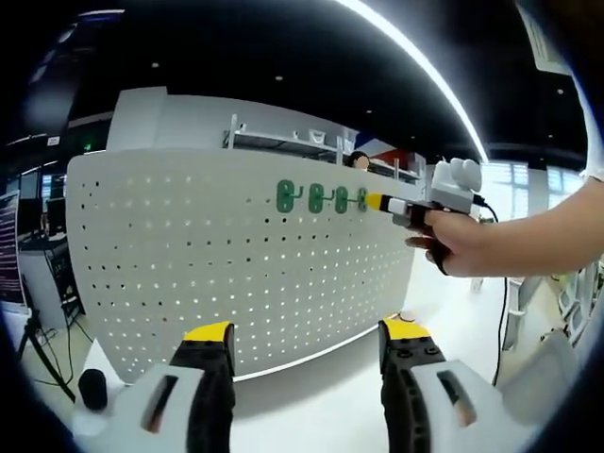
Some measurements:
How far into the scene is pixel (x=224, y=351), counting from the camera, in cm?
7.6 cm
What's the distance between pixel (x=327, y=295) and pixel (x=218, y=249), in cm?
20.7 cm
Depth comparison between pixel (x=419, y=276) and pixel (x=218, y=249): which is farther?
pixel (x=419, y=276)
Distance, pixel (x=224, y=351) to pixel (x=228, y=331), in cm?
2.0 cm
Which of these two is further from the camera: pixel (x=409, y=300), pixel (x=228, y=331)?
pixel (x=409, y=300)
